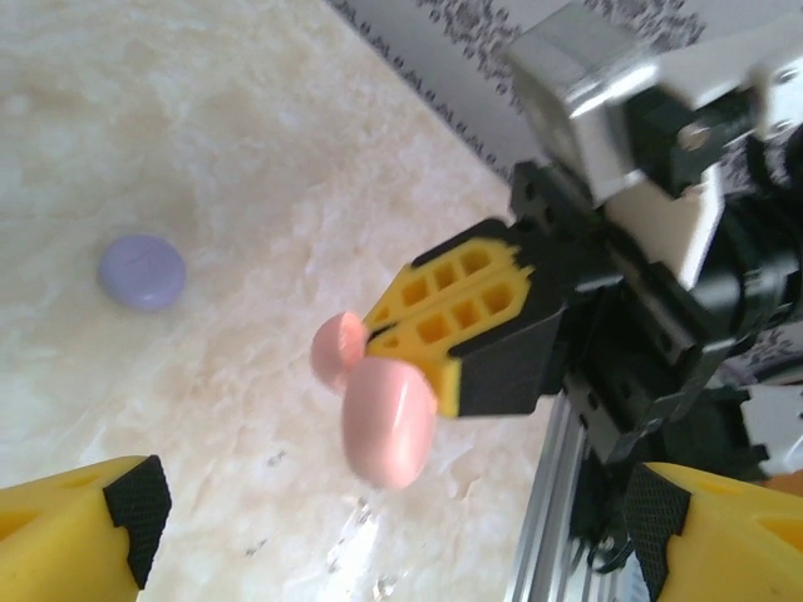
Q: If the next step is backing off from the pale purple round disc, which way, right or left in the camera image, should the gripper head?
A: right
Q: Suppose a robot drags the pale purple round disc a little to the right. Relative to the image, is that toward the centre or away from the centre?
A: toward the centre
